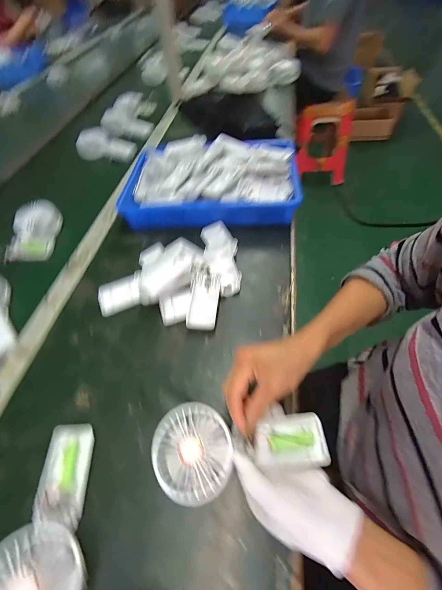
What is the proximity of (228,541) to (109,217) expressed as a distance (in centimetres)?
60.3

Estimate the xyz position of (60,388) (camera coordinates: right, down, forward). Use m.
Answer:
(-0.230, 0.134, 0.384)

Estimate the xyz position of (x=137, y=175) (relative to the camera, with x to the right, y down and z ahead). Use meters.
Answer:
(-0.196, -0.282, 0.630)

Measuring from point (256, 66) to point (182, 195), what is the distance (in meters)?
1.01

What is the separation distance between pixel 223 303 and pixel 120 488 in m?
0.28

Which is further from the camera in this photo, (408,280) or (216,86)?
(216,86)

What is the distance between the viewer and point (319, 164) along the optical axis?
1817mm

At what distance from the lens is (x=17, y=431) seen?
13.66 inches

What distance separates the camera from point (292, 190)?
0.53 metres

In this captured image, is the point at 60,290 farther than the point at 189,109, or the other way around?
the point at 189,109

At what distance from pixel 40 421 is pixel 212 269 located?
33.1 centimetres

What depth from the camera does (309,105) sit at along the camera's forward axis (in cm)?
163.8

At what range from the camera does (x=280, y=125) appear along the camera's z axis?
2.480ft

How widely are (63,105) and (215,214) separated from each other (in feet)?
5.26

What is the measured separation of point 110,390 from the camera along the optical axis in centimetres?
37.8

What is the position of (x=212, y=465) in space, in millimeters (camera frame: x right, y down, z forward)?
(-8, 176, 277)

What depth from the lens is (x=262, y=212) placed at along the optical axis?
0.52m

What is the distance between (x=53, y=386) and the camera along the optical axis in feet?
1.26

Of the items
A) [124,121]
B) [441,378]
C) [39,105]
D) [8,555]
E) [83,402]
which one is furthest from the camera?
[39,105]

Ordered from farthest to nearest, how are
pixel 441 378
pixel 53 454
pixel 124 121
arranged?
pixel 124 121
pixel 53 454
pixel 441 378

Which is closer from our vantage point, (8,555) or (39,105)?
(8,555)

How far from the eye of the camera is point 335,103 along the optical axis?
168.3 centimetres

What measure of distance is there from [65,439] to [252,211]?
1.520 ft
